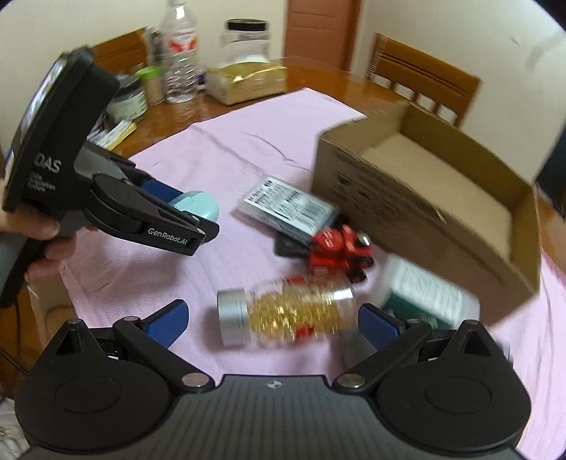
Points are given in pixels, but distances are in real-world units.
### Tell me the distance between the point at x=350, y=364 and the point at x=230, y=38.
60.3 cm.

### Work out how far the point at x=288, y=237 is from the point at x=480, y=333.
19.3 cm.

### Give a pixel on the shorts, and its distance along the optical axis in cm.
No shorts in this image.

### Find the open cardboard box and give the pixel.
x=442, y=198

